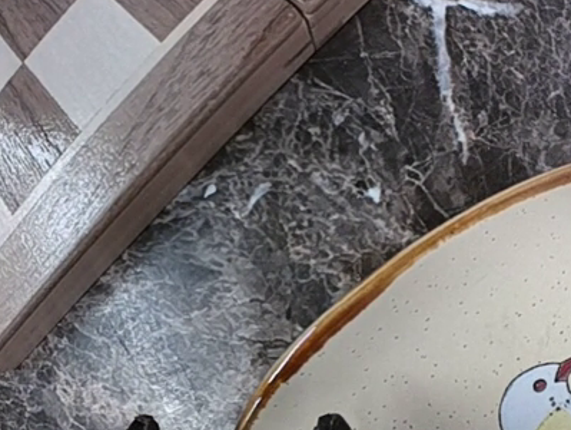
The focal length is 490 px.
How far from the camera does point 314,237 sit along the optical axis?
0.130 metres

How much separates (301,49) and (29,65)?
0.244ft

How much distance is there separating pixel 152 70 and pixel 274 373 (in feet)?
0.248

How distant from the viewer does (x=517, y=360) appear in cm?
11.0

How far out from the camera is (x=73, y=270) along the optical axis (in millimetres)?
117

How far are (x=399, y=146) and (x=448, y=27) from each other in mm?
38

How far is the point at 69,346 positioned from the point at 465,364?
114 millimetres

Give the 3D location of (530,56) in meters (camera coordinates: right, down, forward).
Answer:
(0.071, -0.044, 0.123)

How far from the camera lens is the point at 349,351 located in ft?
0.345

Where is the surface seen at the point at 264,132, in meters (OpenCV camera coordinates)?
(-0.006, -0.022, 0.133)

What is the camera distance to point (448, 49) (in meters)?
0.127

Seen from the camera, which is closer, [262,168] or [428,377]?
[428,377]

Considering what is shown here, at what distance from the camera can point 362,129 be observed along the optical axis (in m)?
0.129

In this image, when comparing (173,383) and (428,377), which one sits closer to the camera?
(428,377)

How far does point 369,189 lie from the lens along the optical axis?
5.06 inches

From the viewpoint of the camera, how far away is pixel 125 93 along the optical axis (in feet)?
0.367

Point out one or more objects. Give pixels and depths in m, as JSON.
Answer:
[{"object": "round bird-painted plate", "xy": [478, 333], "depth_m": 0.110}, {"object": "board", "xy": [79, 32], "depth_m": 0.115}]
